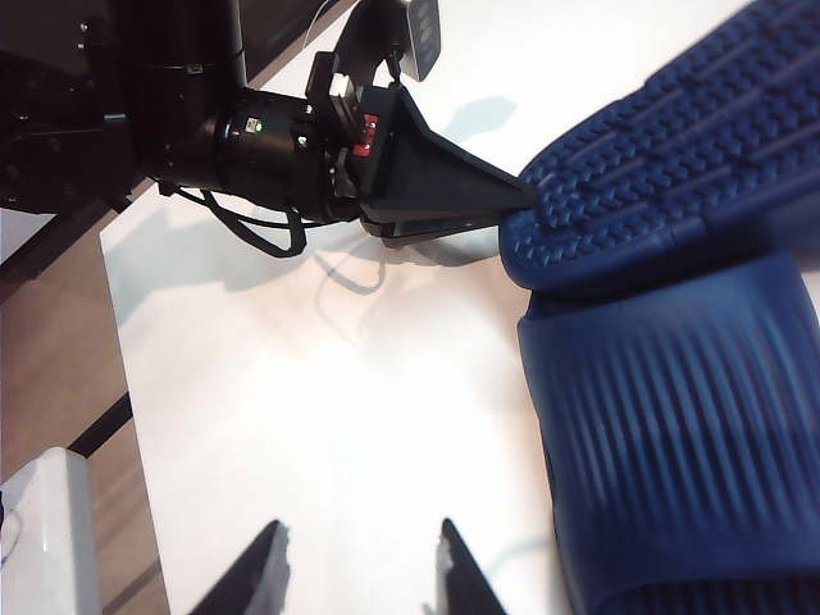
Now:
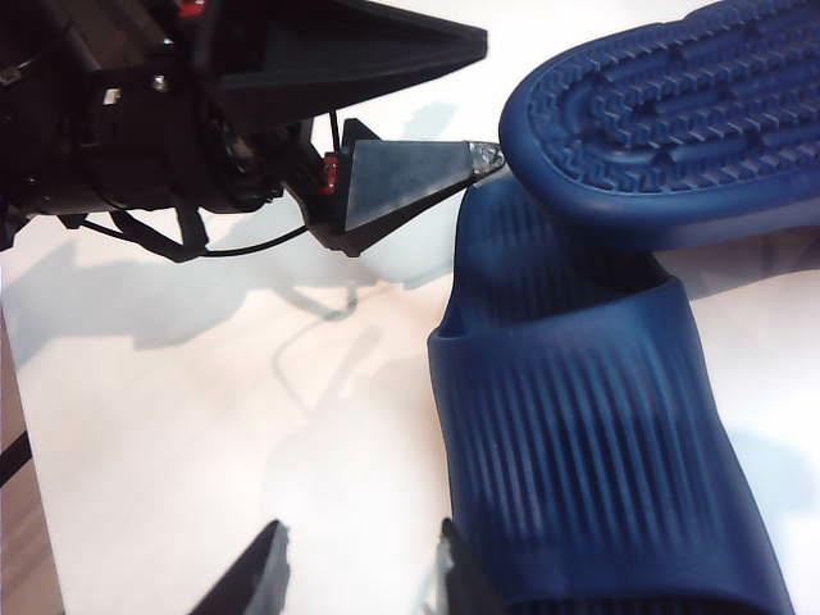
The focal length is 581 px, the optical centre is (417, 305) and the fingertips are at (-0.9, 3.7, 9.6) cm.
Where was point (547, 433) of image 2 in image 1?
[660, 412]
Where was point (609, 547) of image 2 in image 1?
[733, 527]
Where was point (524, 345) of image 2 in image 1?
[631, 322]
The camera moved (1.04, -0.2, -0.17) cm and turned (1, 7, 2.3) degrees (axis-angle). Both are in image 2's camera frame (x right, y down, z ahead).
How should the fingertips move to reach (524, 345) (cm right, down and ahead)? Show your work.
Match in image 1: (631, 322)
Lens distortion: small
With the camera's turn undone = (631, 322) rotated by (-1, -7, -2.3) degrees = (554, 324)
Parallax in x = 554 − 524 = 30 px
Pixels from centre = 554 − 417 = 137 px
Depth = (focal length × move right − pixels from centre × move ahead) / parallax = (581 × 1.04 − 137 × (-0.17)) / 30 = (604.24 − (-23.29)) / 30 = 627.53 / 30 = 20.9 cm
Right of the camera = (x − centre x) × depth / focal length = (524 − 417) × 20.9 / 581 = 3.8 cm
Down from the camera = (y − centre y) × depth / focal length = (345 − 305) × 20.9 / 581 = 1.4 cm
Offset = (right, down, depth) − fingertips = (3.8, 1.4, 20.9) − (-0.9, 3.7, 9.6) = (4.7, -2.3, 11.3) cm
Between the fingers? no
